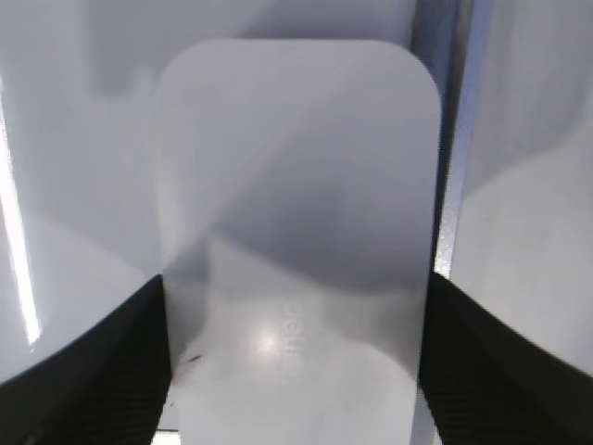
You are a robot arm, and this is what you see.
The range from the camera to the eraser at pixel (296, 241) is 102 millimetres.
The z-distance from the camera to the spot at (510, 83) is 136 millimetres.
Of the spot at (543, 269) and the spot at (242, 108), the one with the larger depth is the spot at (543, 269).
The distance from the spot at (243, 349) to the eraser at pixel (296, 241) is 30 millimetres.
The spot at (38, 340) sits 164 millimetres from the camera.
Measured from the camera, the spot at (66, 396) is 68 millimetres away.
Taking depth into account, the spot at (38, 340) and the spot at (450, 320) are 145 millimetres apart.
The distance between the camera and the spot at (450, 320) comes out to 95 millimetres.
